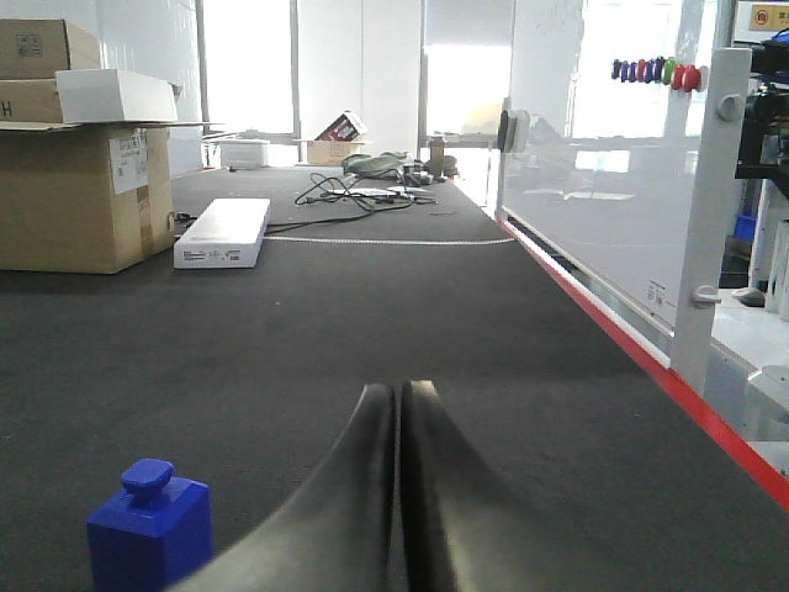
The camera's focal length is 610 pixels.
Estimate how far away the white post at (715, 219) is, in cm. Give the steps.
Actual span ≈ 4.5 cm
Edges: (689, 216), (733, 222)
Span in pixels = sqrt((733 - 689)^2 + (222 - 216)^2) = 44 px
Distance from the camera = focal length * actual span / span in pixels = 610 * 4.5 / 44 = 62.4 cm
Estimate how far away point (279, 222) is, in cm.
156.8
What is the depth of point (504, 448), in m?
0.513
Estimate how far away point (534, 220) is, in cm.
141.3
